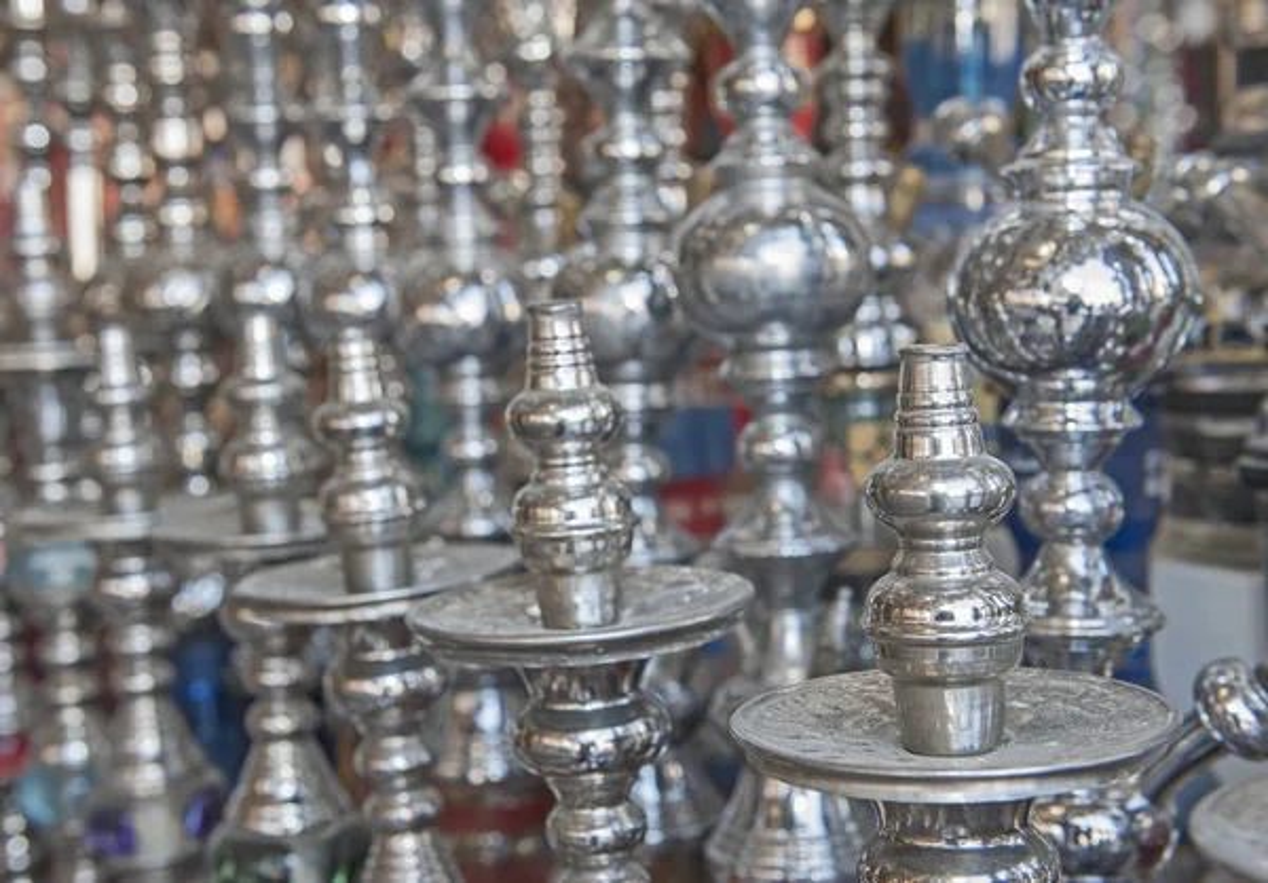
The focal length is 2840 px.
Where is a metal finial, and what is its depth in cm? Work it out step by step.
Pixel: (941, 565)
Endpoints: (933, 349), (954, 755)
Size in the image = √((954 − 933)² + (755 − 349)²) = 407 px
True size ≈ 12.0 cm
Depth = focal length × true size / size in the image = 2840 × 12.0 / 407 = 83.7 cm
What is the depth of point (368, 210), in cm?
123.4
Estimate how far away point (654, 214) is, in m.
1.11
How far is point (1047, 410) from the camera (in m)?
0.97
